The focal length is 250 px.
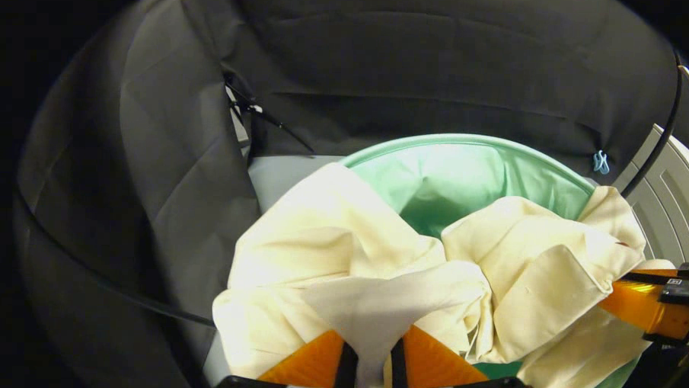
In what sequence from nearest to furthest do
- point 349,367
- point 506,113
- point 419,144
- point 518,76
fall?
point 349,367 < point 419,144 < point 518,76 < point 506,113

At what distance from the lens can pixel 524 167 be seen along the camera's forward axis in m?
0.228

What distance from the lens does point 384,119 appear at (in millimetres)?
871

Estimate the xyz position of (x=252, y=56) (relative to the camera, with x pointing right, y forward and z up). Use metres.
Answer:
(-0.324, 0.653, 0.524)

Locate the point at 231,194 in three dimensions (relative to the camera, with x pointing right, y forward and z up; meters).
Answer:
(-0.384, 0.767, 0.008)

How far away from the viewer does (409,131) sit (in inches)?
35.52

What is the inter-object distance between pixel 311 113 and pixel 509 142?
2.527 ft

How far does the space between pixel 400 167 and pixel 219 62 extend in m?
0.744

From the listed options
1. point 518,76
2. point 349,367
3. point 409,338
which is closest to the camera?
point 349,367

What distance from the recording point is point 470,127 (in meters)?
0.790

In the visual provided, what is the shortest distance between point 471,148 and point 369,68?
612mm

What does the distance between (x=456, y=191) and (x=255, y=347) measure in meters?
0.270

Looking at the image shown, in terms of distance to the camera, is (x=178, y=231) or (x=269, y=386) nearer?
(x=269, y=386)

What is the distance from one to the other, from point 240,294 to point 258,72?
2.709 feet

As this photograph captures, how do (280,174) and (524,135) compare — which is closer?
(524,135)

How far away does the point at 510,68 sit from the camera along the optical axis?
1.755 feet

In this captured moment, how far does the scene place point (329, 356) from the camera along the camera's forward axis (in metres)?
0.090

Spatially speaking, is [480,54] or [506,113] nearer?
[480,54]

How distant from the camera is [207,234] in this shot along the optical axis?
2.234 feet

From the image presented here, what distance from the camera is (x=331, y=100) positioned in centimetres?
82.2

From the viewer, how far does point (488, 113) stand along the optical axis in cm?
70.6

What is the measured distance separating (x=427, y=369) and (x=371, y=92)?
0.862 metres

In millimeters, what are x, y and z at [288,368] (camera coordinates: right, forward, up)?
(-28, 78, -84)
